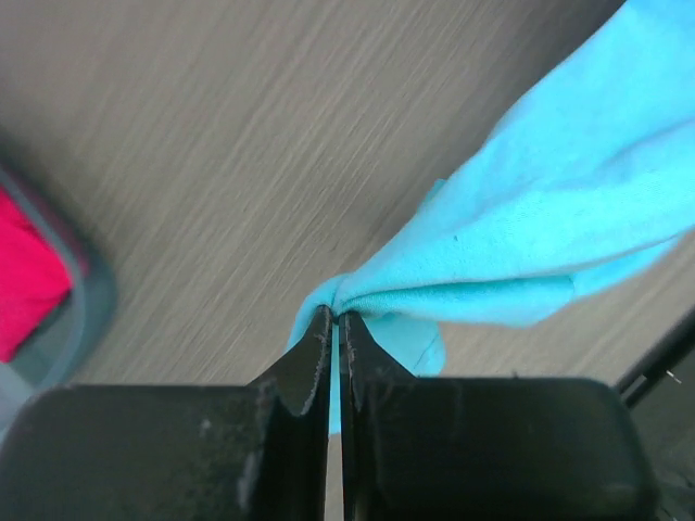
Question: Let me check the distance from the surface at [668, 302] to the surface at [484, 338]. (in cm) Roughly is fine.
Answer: 14 cm

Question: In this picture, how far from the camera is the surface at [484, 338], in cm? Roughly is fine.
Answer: 36 cm

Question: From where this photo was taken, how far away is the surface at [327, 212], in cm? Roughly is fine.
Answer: 38 cm

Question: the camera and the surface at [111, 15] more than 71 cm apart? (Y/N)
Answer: N

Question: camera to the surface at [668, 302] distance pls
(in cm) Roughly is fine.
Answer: 32 cm

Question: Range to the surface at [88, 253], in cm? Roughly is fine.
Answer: 43 cm

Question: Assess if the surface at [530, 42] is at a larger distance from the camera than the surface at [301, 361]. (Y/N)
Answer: Y

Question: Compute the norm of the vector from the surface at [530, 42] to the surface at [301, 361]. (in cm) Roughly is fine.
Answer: 34 cm

